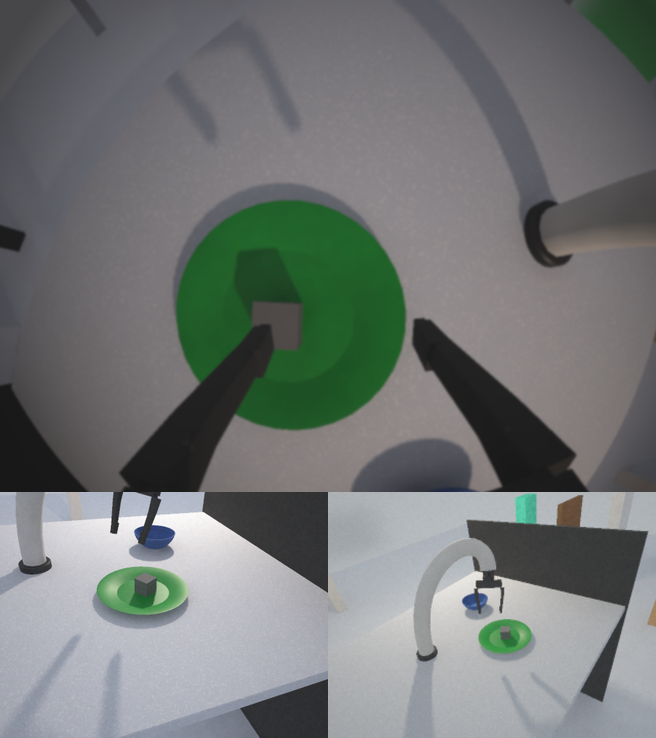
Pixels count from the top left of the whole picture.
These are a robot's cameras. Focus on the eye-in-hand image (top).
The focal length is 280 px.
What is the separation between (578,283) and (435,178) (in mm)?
269

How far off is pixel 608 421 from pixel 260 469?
1.875ft

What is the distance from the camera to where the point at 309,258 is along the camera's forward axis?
11.55 inches

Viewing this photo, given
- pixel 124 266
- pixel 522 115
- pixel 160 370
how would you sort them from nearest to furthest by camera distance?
pixel 160 370 < pixel 124 266 < pixel 522 115

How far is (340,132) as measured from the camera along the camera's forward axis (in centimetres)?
32.5

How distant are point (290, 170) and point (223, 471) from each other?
0.38 m

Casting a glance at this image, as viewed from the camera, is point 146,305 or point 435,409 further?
point 146,305

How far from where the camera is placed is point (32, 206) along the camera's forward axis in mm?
1144

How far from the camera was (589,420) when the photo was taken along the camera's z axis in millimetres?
248

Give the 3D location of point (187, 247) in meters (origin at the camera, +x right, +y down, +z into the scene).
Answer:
(-0.163, 0.002, 0.300)

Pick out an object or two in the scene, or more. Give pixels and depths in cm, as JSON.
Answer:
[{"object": "cube", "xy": [280, 321], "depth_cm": 24.1}, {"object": "plate", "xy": [332, 308], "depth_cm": 28.4}]

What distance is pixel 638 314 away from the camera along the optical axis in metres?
0.28

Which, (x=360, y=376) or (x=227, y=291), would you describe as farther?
(x=227, y=291)

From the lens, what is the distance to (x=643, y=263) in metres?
0.29

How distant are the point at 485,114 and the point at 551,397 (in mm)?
416

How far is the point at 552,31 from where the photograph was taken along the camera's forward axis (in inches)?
15.66

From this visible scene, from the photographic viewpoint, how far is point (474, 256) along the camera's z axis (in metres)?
0.30

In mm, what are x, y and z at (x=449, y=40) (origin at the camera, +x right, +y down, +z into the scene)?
(204, -355, 363)
